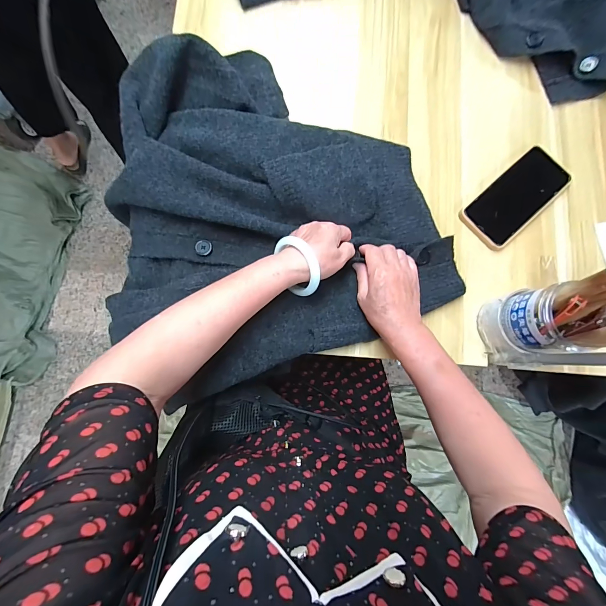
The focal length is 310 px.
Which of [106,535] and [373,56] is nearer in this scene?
[106,535]

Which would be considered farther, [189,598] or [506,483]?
[506,483]

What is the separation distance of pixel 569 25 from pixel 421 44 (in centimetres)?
21.6

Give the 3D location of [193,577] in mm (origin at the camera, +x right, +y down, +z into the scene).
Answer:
(-51, 128, 146)

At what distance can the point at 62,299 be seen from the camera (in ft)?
3.687

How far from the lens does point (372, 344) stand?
0.420m

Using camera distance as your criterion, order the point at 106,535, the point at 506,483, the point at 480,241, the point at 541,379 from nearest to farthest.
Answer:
1. the point at 106,535
2. the point at 506,483
3. the point at 480,241
4. the point at 541,379

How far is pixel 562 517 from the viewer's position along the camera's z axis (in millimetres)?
277

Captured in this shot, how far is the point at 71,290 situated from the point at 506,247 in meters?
1.320

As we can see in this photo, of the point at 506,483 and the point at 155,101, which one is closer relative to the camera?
the point at 506,483

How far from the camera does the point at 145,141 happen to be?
391 mm

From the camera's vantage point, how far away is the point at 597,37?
0.455 metres

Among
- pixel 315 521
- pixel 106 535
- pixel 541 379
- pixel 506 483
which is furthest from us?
pixel 541 379

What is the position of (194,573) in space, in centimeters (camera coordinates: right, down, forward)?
(-5.1, 12.7, 14.7)

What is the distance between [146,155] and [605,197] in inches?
24.99

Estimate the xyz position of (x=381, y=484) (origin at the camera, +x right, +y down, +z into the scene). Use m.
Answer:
(0.065, 0.150, 0.258)

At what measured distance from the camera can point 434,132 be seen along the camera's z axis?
1.537 feet

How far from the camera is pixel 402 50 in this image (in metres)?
0.487

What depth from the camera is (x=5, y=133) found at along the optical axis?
47.25 inches

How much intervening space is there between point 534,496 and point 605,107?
1.841 ft

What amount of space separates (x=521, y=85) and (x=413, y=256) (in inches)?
13.24

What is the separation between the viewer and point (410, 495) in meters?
0.252

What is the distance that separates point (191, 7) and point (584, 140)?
63.2cm
